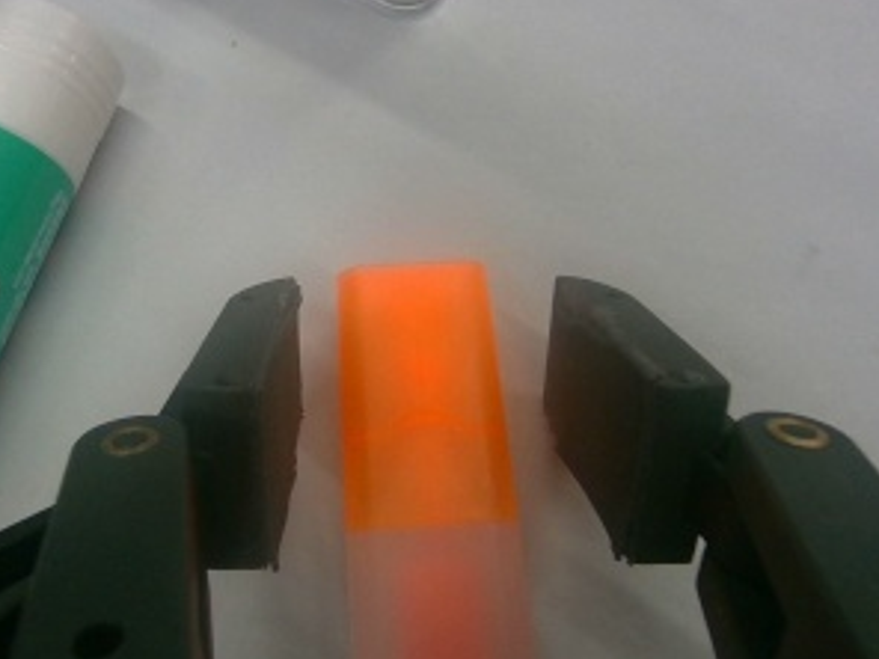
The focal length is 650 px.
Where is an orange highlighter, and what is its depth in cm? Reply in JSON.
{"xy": [438, 595], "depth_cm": 8.7}
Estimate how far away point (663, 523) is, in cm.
7.5
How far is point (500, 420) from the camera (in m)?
0.094
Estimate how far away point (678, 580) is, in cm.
10.0
